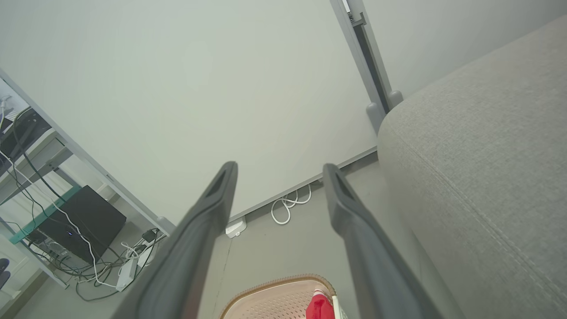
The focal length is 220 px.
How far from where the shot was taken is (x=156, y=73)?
2.149 ft

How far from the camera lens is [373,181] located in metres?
0.787

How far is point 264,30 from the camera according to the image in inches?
23.97

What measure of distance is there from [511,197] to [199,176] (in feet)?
2.767

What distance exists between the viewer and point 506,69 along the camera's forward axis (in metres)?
0.306

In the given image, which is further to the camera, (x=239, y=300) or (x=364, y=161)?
(x=364, y=161)

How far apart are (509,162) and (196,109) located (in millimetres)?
738

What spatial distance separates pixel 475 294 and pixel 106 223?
2.323 metres

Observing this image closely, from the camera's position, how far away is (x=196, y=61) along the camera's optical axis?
25.29 inches

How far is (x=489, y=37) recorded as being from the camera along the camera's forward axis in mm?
628

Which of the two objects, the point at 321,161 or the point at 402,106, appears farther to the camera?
the point at 321,161

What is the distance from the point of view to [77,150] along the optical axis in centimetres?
76.4

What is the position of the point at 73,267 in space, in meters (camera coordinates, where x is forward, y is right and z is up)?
(1.579, -1.593, -0.843)

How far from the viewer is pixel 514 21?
60.2 centimetres

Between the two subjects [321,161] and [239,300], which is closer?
[239,300]

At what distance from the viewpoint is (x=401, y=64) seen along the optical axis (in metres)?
0.666

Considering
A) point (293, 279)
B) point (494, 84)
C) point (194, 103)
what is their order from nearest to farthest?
point (494, 84)
point (293, 279)
point (194, 103)

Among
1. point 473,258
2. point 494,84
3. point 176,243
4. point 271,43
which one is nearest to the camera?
point 176,243

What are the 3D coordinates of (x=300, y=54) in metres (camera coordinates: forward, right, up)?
(0.642, 0.058, 0.307)

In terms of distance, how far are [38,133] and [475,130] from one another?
4.238ft

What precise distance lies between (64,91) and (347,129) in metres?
0.943

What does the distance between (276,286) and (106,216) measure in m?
1.990

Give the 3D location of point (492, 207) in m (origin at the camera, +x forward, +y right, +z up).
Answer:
(0.202, 0.206, -0.049)
